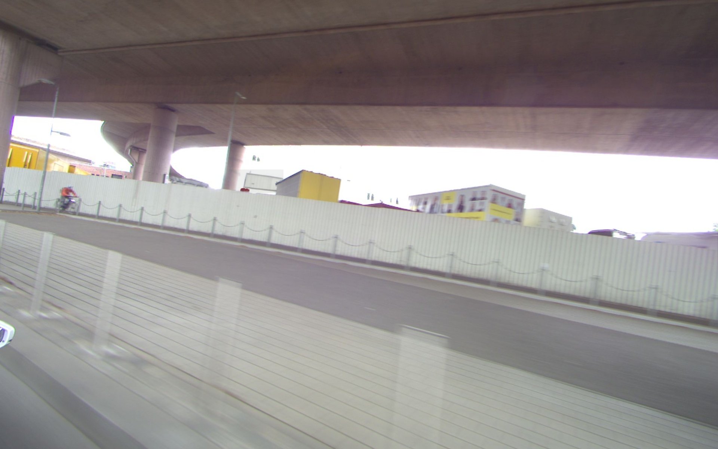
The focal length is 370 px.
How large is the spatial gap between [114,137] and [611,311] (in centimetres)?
7924

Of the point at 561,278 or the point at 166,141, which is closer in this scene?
the point at 561,278

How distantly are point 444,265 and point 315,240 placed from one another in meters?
6.54

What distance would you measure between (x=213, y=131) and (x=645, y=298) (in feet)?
124

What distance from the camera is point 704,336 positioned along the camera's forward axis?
952cm

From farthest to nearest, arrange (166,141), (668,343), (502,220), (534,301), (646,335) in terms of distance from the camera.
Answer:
(166,141) → (502,220) → (534,301) → (646,335) → (668,343)

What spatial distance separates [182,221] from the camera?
71.6ft

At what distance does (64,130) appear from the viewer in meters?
19.5

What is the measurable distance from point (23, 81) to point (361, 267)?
24055 mm

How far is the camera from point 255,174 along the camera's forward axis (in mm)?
74229

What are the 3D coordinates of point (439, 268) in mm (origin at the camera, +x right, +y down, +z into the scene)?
(3617, 1499, 17024)

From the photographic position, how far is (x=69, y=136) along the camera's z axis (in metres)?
20.0

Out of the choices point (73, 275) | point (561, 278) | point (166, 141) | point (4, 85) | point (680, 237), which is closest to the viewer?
point (73, 275)

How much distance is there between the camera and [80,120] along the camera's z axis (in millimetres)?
46032

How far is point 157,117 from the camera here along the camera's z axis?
32213 mm

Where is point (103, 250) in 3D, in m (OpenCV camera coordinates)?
(-7.03, 0.42, 10.07)

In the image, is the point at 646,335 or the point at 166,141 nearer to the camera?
the point at 646,335

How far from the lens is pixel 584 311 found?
10828 millimetres

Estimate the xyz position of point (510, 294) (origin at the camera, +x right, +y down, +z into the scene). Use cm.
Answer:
(488, 188, 1201)

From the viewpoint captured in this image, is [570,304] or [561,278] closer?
[570,304]

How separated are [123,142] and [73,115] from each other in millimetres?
27716

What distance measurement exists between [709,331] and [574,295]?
4945 millimetres

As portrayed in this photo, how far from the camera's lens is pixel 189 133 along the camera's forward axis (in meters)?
43.1
